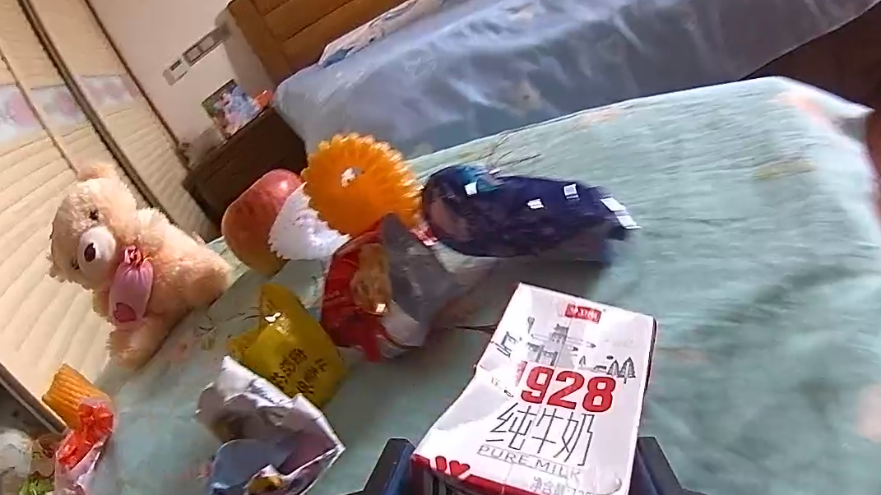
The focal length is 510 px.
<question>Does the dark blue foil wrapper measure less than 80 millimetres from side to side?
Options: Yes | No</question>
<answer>Yes</answer>
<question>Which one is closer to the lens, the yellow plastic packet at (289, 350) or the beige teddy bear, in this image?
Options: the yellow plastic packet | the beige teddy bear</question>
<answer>the yellow plastic packet</answer>
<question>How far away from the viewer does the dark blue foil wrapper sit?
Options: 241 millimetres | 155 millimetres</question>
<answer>241 millimetres</answer>
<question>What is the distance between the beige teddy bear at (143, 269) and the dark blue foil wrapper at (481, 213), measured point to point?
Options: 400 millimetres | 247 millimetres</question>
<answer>400 millimetres</answer>
